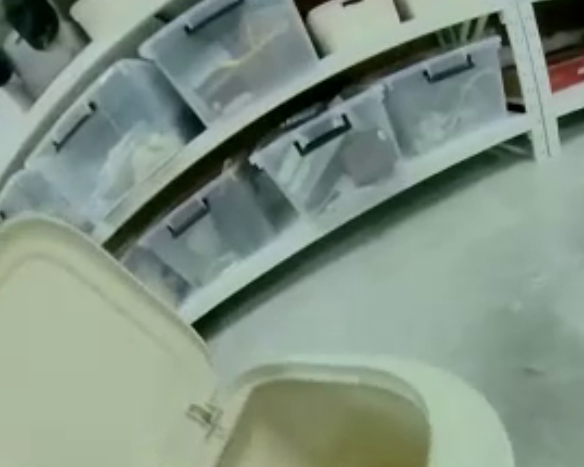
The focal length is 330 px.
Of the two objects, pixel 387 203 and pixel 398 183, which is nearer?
pixel 398 183

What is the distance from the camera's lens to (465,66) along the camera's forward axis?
954 millimetres

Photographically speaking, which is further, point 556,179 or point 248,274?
point 248,274

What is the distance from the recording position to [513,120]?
100.6 centimetres

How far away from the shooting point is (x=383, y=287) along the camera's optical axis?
937 mm

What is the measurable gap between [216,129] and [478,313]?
0.884 m

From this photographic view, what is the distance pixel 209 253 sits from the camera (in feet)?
4.076

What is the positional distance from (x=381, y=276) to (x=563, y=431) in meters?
0.700

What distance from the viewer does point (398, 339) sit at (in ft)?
2.401

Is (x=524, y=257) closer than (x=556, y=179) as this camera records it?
Yes

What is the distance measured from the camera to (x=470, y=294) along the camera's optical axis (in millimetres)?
706

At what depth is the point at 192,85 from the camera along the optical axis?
98.6 cm

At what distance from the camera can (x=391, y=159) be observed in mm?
1030

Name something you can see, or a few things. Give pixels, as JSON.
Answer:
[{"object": "raised lid", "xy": [55, 372]}]

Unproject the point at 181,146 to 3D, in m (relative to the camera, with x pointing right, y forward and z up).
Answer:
(-0.330, 1.059, 0.262)

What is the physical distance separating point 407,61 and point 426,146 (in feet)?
0.951

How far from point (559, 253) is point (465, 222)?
0.349 meters

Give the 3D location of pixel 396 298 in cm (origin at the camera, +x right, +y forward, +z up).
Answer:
(28.0, 86.2, -17.1)
